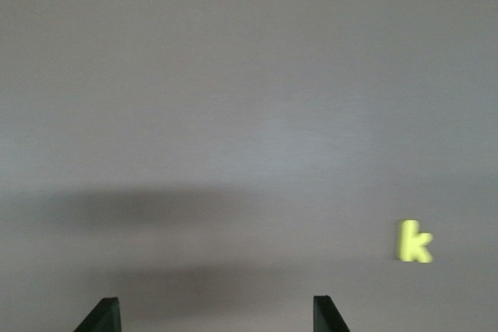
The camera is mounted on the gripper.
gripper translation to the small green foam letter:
15 cm to the right, 0 cm up, 10 cm forward
